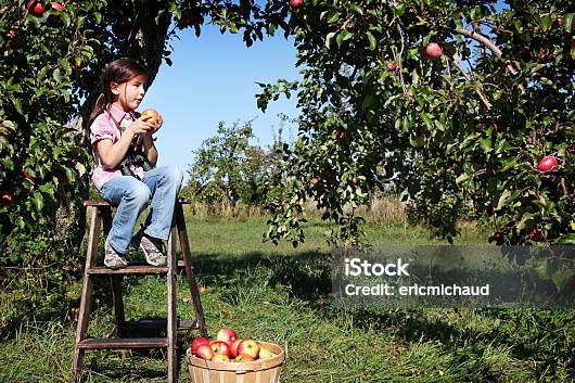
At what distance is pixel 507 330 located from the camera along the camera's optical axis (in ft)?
13.2

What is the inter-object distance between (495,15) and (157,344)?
210 cm

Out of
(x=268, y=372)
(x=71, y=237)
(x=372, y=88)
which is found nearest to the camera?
(x=268, y=372)

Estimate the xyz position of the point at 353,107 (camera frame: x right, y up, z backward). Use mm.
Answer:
(484, 616, -5015)

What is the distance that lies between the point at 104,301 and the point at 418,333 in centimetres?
202

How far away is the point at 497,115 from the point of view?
114 inches

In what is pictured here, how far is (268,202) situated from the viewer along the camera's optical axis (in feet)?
17.9

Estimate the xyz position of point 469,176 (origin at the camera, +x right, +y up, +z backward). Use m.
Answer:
(0.80, 0.07, -2.99)

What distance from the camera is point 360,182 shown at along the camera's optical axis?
487 centimetres

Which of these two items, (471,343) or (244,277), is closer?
(471,343)

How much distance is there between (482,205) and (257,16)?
1.87 meters

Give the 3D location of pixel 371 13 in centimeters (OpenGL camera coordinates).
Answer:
(38, 80, -306)

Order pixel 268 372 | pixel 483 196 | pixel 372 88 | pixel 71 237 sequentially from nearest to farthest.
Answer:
pixel 268 372, pixel 372 88, pixel 483 196, pixel 71 237

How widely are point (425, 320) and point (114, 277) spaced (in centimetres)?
202

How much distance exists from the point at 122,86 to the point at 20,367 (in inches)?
55.6

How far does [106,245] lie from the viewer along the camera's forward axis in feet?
10.0

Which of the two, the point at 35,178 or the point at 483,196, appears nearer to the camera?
the point at 35,178

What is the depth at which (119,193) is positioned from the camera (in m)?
3.00

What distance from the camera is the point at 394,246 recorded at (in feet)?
24.1

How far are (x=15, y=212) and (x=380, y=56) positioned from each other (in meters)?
1.83

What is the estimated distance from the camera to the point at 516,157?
8.70 ft

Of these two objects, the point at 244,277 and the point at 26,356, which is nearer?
the point at 26,356

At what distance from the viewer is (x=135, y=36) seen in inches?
187
